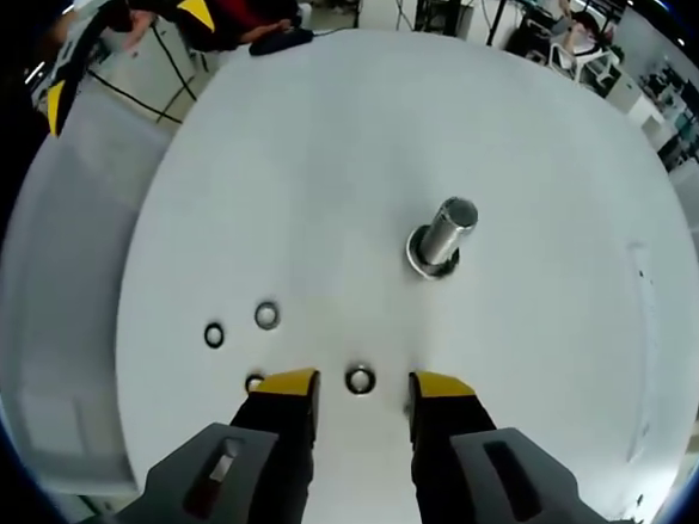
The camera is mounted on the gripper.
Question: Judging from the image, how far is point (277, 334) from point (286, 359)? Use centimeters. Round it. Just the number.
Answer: 2

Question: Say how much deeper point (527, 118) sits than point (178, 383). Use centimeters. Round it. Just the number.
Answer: 8

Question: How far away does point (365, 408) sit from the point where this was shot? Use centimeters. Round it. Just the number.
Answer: 14

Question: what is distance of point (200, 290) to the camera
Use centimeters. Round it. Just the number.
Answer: 17

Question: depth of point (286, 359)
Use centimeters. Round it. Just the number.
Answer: 15

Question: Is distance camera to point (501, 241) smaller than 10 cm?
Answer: No.

